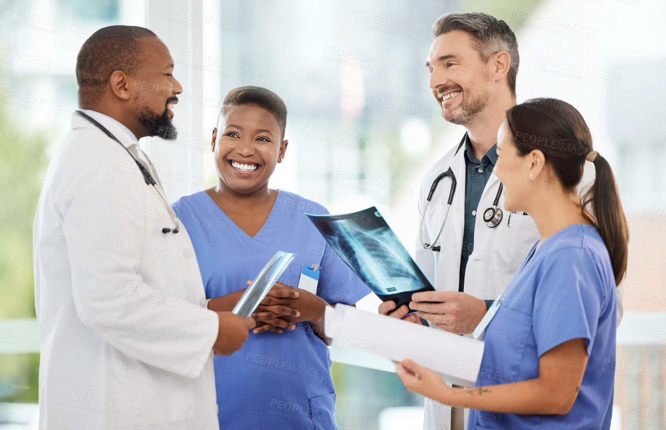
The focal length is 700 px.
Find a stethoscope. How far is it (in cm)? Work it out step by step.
Pixel: (144, 173)
Edge pixels: (80, 110), (179, 226)
Apparent size = √((179 - 80)² + (226 - 110)²) = 153 px
Actual size ≈ 29.2 cm
Distance = focal length × actual size / apparent size = 700 × 29.2 / 153 = 133.6 cm
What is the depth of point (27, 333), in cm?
220.0
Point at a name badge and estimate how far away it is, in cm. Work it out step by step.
Pixel: (486, 317)
Edge pixels: (474, 338), (501, 295)
Apparent size = √((501 - 474)² + (338 - 295)²) = 51 px
Actual size ≈ 9.8 cm
Distance = focal length × actual size / apparent size = 700 × 9.8 / 51 = 134.5 cm
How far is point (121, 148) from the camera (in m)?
1.31
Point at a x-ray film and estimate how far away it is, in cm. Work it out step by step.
Pixel: (373, 254)
Edge pixels: (306, 214), (415, 292)
Apparent size = √((415 - 306)² + (292 - 214)²) = 134 px
Actual size ≈ 26.5 cm
Distance = focal length × actual size / apparent size = 700 × 26.5 / 134 = 138.4 cm
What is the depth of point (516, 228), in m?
1.61
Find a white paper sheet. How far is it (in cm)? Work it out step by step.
Pixel: (405, 342)
Edge pixels: (324, 318), (480, 365)
Apparent size = √((480 - 324)² + (365 - 318)²) = 163 px
Actual size ≈ 28.4 cm
Distance = focal length × actual size / apparent size = 700 × 28.4 / 163 = 122.0 cm
